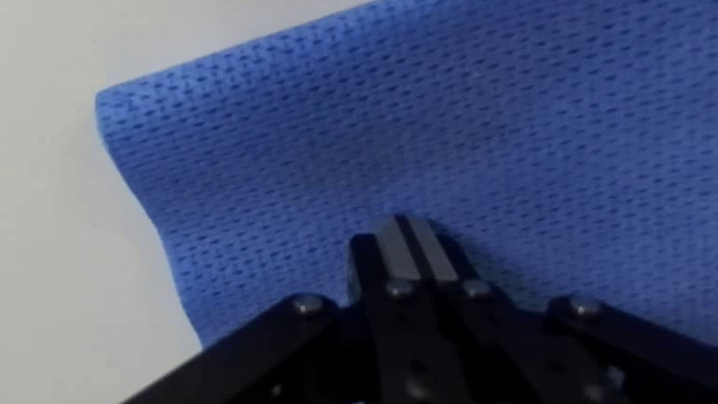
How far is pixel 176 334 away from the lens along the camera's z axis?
194 millimetres

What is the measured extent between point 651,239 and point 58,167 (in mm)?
152

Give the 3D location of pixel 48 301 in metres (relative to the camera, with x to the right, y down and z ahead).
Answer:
(-0.089, 0.029, 0.188)

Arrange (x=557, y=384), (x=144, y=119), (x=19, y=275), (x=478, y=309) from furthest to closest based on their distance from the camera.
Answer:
(x=19, y=275) > (x=144, y=119) > (x=478, y=309) > (x=557, y=384)

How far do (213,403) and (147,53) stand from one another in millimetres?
100

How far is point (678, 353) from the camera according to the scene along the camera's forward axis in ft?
0.396

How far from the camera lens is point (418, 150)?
0.164 m

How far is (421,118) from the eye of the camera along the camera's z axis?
0.521 feet

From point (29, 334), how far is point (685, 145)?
18.1 cm

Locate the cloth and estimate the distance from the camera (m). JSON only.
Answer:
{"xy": [620, 125], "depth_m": 0.164}

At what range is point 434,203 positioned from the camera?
0.171 m

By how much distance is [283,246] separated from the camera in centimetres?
17.4

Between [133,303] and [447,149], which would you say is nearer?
[447,149]

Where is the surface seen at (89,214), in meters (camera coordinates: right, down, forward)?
(-0.073, 0.003, 0.178)

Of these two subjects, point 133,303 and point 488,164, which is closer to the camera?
point 488,164

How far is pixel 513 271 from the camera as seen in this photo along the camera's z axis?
0.597 ft

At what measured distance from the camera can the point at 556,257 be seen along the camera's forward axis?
180 mm

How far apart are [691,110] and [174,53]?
4.75 inches
